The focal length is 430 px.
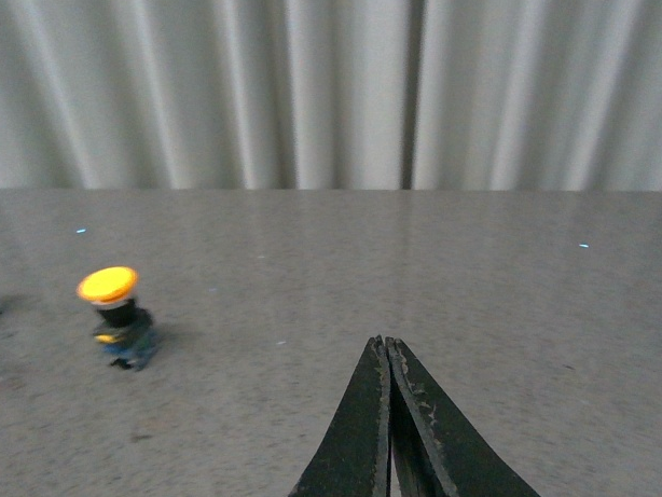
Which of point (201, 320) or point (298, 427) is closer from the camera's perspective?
point (298, 427)

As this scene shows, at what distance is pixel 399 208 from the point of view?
0.585 meters

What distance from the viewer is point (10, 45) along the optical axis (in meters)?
0.602

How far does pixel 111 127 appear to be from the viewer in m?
0.643

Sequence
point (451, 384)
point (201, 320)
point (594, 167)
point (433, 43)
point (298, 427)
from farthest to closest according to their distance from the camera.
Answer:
1. point (594, 167)
2. point (433, 43)
3. point (201, 320)
4. point (451, 384)
5. point (298, 427)

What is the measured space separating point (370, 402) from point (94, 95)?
68.7 cm

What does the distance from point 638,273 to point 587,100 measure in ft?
0.886

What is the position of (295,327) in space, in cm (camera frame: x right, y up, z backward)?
(-3.1, -6.9, -37.8)

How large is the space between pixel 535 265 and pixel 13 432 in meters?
0.479

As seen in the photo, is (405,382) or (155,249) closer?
(405,382)

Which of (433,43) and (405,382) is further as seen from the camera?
(433,43)

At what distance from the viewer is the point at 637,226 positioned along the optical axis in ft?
1.761

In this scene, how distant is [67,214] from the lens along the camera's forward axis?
0.583 metres

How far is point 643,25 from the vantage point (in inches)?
21.30

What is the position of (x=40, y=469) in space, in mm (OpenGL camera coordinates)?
(-182, -139, -266)

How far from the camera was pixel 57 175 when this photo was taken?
27.47 inches

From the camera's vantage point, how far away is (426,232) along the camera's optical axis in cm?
52.6

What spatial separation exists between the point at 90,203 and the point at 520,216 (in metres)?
0.596

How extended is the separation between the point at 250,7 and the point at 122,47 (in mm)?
199

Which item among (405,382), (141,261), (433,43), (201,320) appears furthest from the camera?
(433,43)

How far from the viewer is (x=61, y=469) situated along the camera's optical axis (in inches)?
10.44

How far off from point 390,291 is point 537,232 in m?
0.229

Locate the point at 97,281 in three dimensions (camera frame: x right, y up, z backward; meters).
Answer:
(-0.170, -0.024, -0.311)
